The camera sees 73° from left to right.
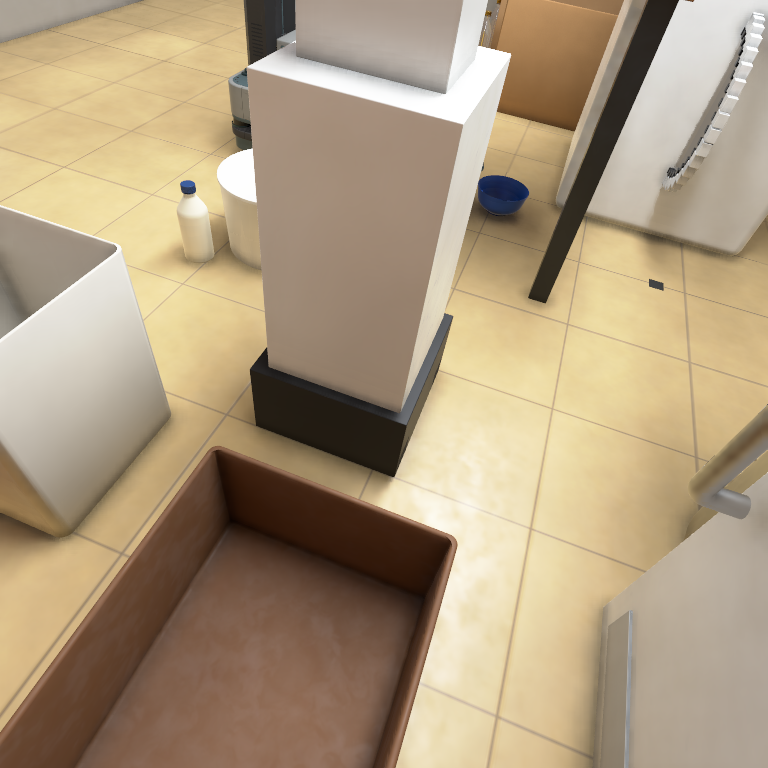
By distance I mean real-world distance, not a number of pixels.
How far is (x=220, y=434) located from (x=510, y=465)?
0.63 metres

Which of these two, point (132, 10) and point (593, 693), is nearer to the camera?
point (593, 693)

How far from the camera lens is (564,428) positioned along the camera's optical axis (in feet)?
4.01

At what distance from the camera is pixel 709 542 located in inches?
26.80

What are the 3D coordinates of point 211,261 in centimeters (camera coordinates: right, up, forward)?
(-49.3, 35.0, 149.1)

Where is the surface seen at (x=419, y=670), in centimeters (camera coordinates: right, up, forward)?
(4.3, -34.4, 62.7)

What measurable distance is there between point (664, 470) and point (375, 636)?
0.75 meters

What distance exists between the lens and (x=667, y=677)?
669 millimetres

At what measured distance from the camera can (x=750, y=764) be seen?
1.598ft

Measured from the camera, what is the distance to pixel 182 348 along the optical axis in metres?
1.25

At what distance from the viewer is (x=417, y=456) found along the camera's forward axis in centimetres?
112.4

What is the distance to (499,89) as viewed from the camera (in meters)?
0.78

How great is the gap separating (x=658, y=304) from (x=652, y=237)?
408 millimetres

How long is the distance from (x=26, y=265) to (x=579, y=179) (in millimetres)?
1198

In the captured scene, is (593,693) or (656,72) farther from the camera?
(656,72)

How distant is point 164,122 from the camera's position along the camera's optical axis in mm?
2037

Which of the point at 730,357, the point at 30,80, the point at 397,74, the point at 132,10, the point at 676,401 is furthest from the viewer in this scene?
the point at 132,10

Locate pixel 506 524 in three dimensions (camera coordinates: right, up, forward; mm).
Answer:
(244, -280, 1039)

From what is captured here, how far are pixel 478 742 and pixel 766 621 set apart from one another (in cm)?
46.7

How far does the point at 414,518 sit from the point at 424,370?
0.961 feet

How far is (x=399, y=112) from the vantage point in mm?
595

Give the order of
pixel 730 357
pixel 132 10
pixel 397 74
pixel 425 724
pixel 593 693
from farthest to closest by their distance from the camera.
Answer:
1. pixel 132 10
2. pixel 730 357
3. pixel 593 693
4. pixel 425 724
5. pixel 397 74

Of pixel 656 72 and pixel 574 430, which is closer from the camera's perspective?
pixel 574 430
